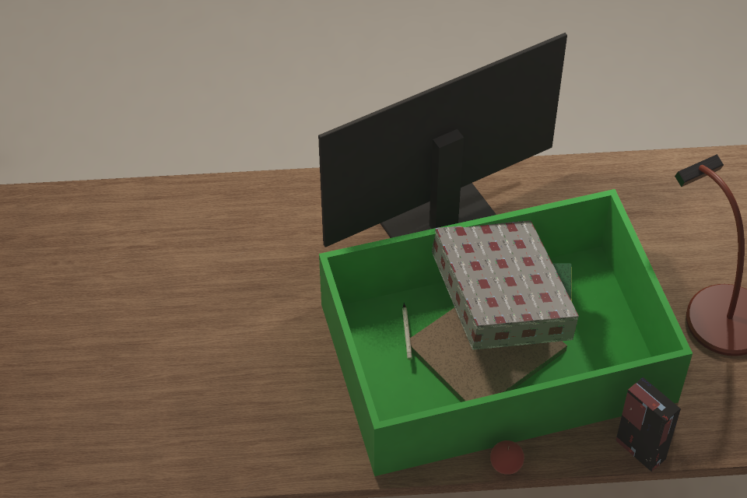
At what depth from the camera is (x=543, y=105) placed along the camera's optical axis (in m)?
3.133

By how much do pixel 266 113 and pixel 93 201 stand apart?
3.513 feet

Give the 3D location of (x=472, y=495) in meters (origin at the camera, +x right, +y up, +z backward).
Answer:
(0.226, -0.561, -3.581)

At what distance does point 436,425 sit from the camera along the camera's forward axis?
2.811 meters

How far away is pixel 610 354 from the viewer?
120.29 inches

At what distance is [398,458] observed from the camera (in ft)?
9.418

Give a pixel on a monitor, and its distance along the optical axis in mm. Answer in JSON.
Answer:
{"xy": [439, 147], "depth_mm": 3010}

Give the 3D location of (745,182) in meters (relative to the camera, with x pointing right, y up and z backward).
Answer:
(0.784, 0.140, -3.319)

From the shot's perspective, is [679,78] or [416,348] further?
[679,78]

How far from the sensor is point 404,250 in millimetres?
3040

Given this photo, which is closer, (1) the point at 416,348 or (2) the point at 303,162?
(1) the point at 416,348

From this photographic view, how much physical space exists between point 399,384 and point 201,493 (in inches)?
17.05

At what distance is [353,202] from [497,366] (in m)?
0.421

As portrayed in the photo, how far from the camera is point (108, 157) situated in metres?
4.190

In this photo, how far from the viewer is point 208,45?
443.8 cm

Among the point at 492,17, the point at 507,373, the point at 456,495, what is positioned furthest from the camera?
the point at 492,17

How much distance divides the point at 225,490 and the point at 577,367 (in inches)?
28.22

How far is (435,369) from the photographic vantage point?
3.011 meters
